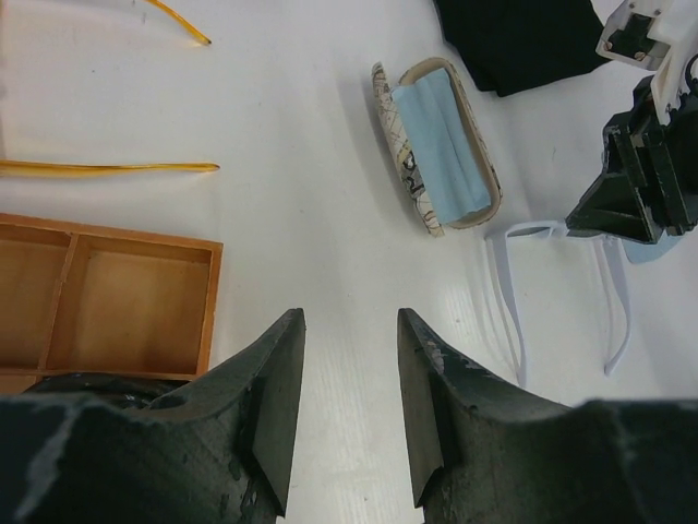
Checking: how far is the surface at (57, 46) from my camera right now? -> 316 mm
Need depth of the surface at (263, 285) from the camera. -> 333 mm
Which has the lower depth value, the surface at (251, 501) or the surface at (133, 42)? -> The surface at (251, 501)
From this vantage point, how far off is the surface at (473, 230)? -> 414 mm
